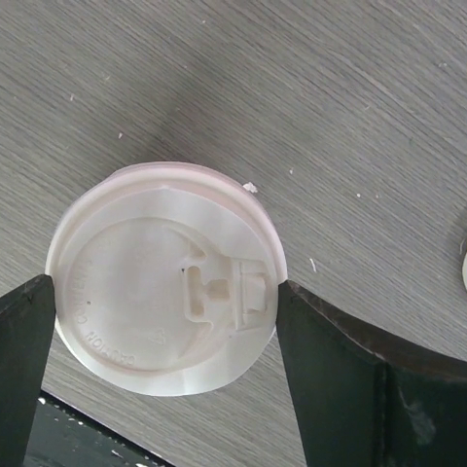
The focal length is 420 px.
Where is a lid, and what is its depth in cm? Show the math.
Location: (167, 265)
Edge pixels: (138, 391), (190, 165)
Span in pixels = √((190 − 138)² + (391 − 165)²) = 232 px
Real span ≈ 8.6 cm
Depth = focal length × real span ÷ span in pixels = 420 × 8.6 ÷ 232 = 15.6 cm
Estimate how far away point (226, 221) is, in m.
0.140
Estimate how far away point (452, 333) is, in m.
0.281
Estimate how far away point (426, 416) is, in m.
0.062
